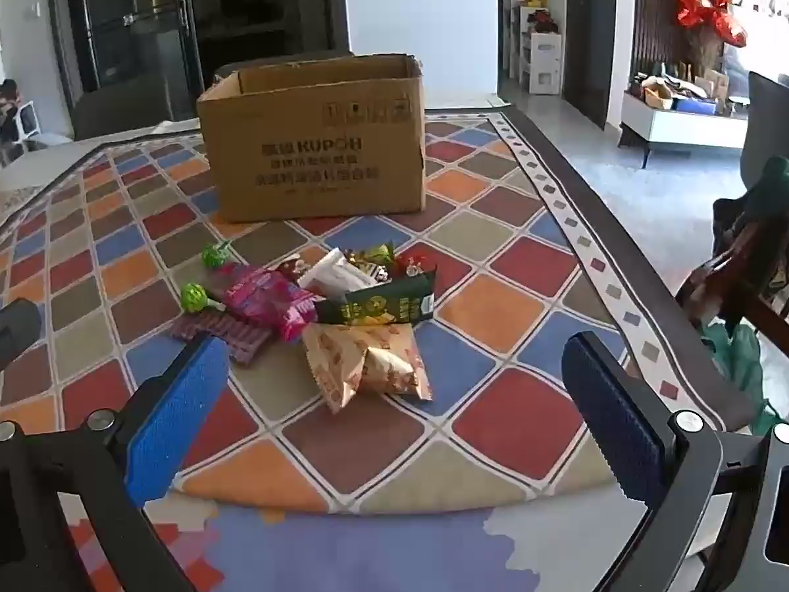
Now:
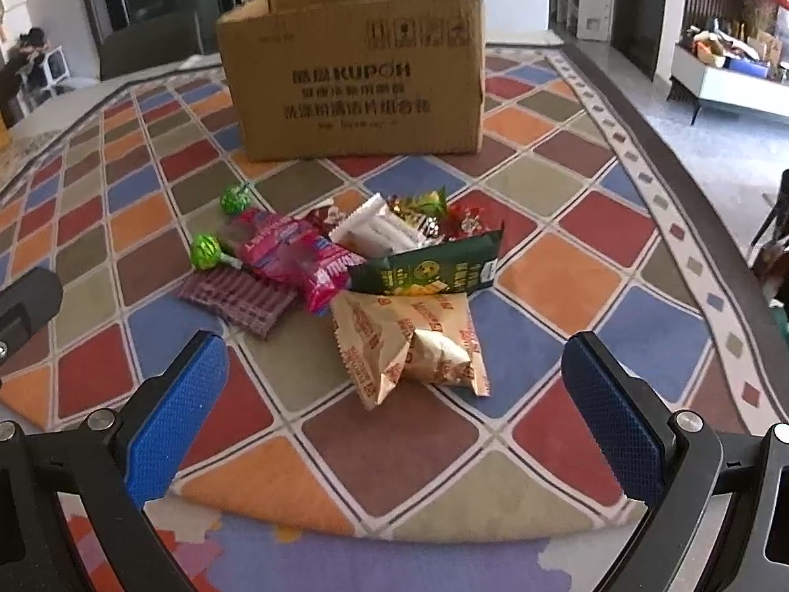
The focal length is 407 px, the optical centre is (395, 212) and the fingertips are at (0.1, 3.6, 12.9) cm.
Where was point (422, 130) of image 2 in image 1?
[373, 194]
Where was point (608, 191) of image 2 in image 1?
[536, 236]
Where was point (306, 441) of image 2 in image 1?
[286, 441]
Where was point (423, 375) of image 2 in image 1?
[377, 385]
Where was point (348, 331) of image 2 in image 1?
[316, 352]
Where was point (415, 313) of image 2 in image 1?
[368, 336]
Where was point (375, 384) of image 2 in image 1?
[339, 391]
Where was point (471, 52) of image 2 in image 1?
[412, 126]
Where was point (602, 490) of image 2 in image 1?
[532, 468]
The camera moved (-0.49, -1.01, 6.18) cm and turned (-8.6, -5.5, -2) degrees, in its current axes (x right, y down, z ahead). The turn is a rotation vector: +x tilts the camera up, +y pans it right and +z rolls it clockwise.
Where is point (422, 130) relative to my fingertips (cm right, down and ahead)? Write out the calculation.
In image 1: (373, 194)
Lens distortion: small
Without the rotation = (373, 194) rotated by (8.6, 5.5, 2) degrees = (414, 132)
Parallax in x = 414 - 422 = -8 px, too small to triangulate
Depth by eye ≈ 36.1 cm
Right of the camera ≈ 2.5 cm
Down from the camera ≈ -7.4 cm
Offset = (right, down, depth) - fingertips = (2.5, -7.4, 36.1) - (0.1, 3.6, 12.9) = (2.4, -11.0, 23.2) cm
Between the fingers? no
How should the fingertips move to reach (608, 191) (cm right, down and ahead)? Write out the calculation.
In image 1: (536, 236)
Lens distortion: too large to triangulate
Depth by eye ≈ 31.9 cm
Right of the camera ≈ 18.5 cm
Down from the camera ≈ -1.9 cm
Offset = (right, down, depth) - fingertips = (18.5, -1.9, 31.9) - (0.1, 3.6, 12.9) = (18.4, -5.5, 19.0) cm
Between the fingers? no
